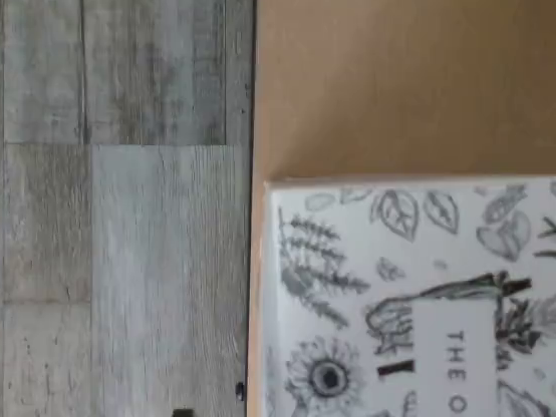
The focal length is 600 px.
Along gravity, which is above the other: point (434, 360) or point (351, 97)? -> point (434, 360)
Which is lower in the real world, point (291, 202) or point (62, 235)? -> point (62, 235)
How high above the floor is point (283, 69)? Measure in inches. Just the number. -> 2.9
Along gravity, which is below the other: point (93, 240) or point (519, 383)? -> point (93, 240)
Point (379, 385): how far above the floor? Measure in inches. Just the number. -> 10.2
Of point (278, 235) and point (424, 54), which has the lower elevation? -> point (424, 54)
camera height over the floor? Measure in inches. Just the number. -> 14.6
